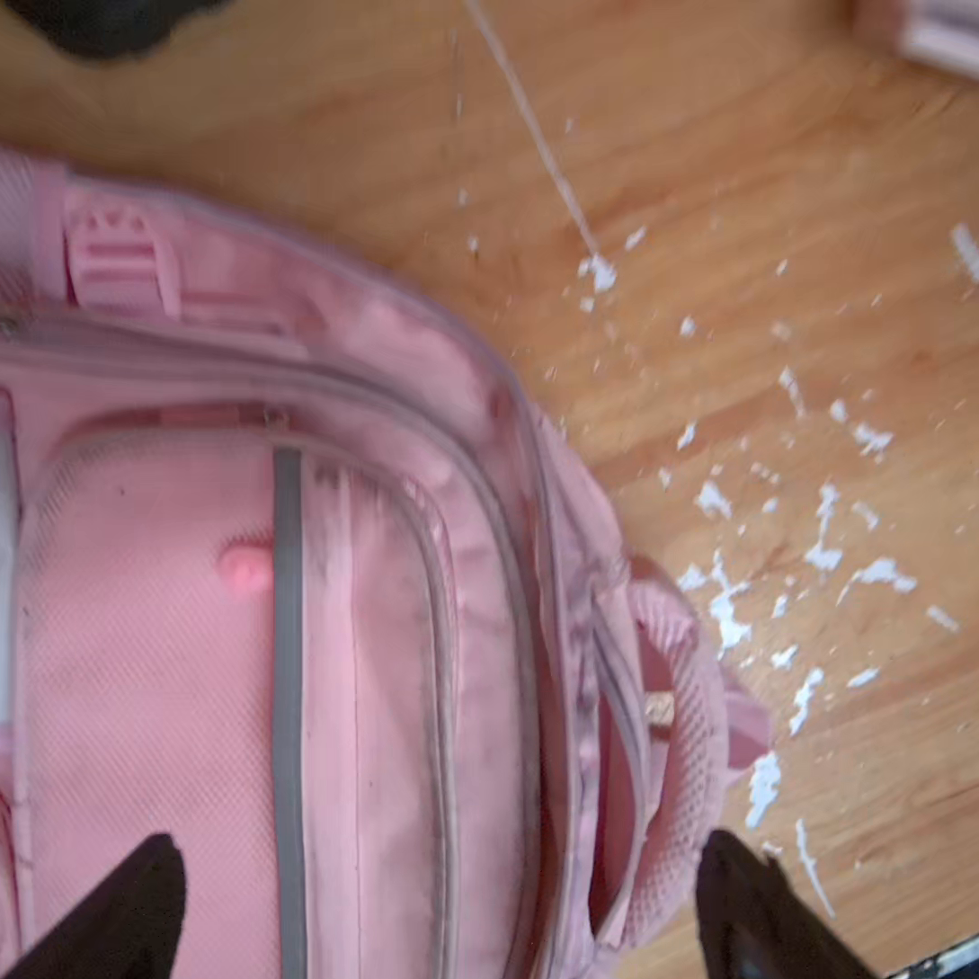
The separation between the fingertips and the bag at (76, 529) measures 172 mm.
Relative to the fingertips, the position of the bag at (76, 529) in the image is higher.
